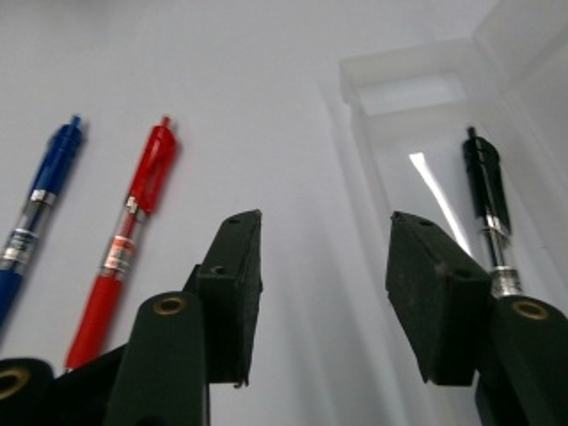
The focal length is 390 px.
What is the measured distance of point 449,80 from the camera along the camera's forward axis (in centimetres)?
21.7

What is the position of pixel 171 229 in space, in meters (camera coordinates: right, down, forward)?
(-0.055, 0.008, 0.190)

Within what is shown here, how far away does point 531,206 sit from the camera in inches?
6.97

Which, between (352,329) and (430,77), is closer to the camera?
(352,329)

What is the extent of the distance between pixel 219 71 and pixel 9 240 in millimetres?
146

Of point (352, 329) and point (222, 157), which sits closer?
point (352, 329)

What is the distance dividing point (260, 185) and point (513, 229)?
0.396ft

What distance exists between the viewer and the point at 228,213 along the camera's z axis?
0.627ft

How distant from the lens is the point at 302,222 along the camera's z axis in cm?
18.5

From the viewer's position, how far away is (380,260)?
0.566ft

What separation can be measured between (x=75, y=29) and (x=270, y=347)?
26.2cm

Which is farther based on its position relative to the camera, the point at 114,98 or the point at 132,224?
the point at 114,98

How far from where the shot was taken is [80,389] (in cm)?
6.1

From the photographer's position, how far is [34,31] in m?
0.278

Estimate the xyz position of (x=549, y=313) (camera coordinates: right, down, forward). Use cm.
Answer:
(4.6, 1.7, 6.5)

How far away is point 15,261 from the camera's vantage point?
0.180 meters

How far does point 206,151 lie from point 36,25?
18.7 cm

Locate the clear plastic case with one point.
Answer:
(409, 94)
